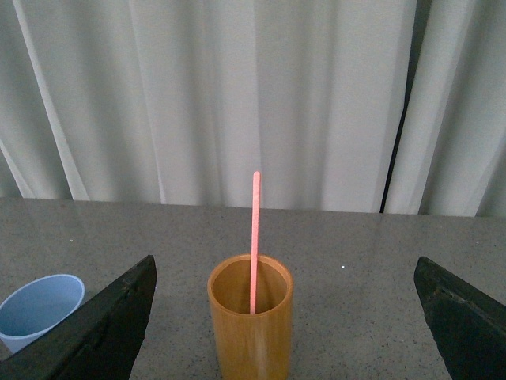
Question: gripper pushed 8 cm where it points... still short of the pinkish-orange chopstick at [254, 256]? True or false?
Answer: true

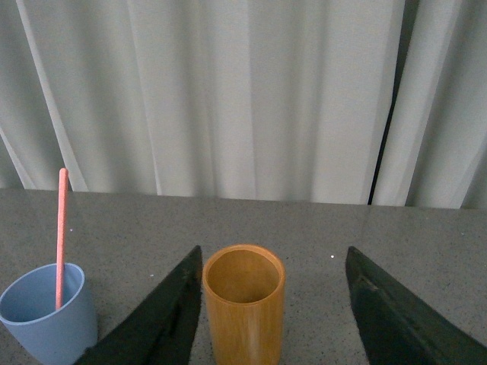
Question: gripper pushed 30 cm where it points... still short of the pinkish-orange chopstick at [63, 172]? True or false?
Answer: false

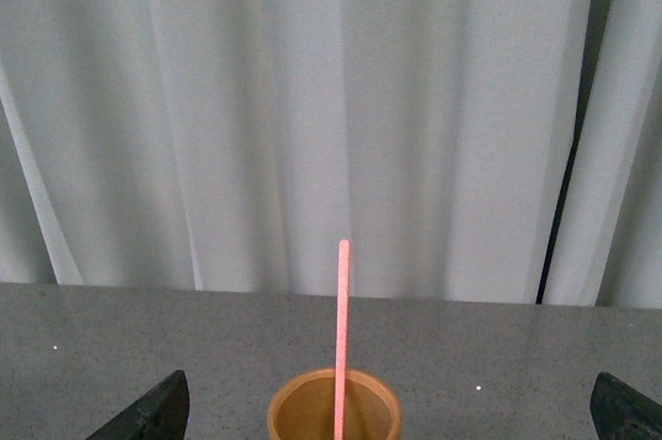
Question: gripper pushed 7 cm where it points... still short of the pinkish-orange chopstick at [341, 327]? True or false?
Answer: true

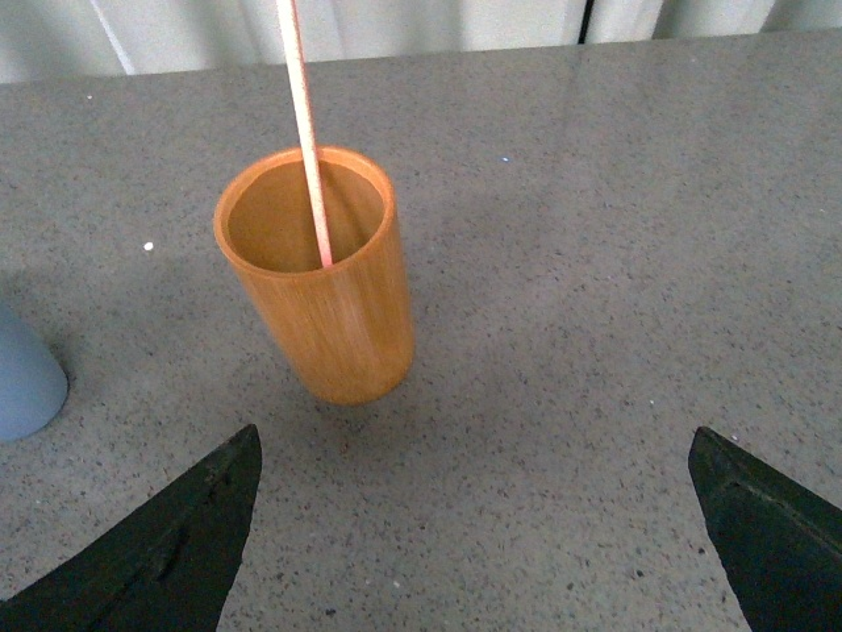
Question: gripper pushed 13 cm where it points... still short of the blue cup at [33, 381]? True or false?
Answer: true

